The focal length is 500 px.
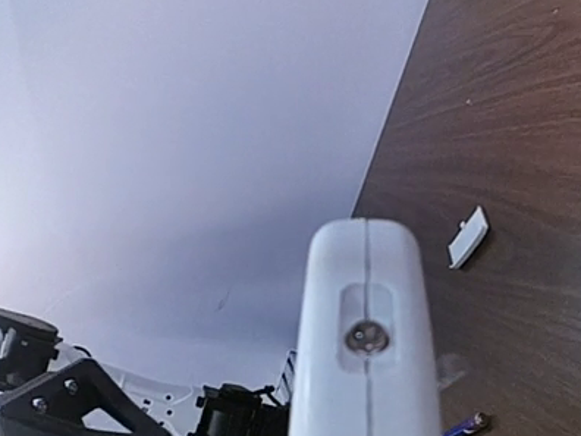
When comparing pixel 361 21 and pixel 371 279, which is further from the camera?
pixel 361 21

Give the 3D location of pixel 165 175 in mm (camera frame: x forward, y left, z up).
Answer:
(785, 202, 68)

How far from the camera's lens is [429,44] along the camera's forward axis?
0.681 meters

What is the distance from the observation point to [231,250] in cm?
80.7

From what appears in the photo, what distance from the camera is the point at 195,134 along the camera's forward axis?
2.578 ft

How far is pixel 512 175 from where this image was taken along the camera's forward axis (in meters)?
0.369

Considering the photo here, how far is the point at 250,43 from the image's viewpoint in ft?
2.581

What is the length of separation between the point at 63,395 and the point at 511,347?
271 millimetres

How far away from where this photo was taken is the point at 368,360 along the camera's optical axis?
0.060 meters

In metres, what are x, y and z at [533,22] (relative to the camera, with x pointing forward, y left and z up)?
(0.406, -0.225, 0.187)

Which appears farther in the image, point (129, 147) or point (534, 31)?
point (129, 147)

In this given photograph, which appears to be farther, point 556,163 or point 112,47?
point 112,47

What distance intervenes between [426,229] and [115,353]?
0.577 metres

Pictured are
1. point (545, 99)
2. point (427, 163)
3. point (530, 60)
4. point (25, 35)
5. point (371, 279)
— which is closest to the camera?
point (371, 279)

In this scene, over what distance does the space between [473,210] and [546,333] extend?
161 millimetres

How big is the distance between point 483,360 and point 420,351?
30.1cm

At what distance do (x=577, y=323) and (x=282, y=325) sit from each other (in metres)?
0.621

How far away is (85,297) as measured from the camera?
2.574 feet

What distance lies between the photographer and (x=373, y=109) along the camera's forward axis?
81.4 centimetres

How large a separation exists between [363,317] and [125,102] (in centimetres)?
78.3

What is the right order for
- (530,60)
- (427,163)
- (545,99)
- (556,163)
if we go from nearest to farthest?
1. (556,163)
2. (545,99)
3. (530,60)
4. (427,163)

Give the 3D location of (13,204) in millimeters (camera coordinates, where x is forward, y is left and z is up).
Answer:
(755, 468, 22)

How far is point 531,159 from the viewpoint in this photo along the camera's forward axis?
0.348m
